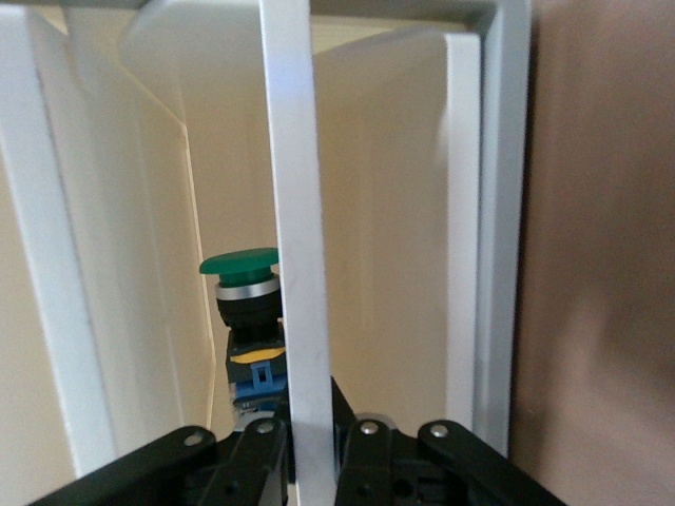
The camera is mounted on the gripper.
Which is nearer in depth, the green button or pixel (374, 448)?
pixel (374, 448)
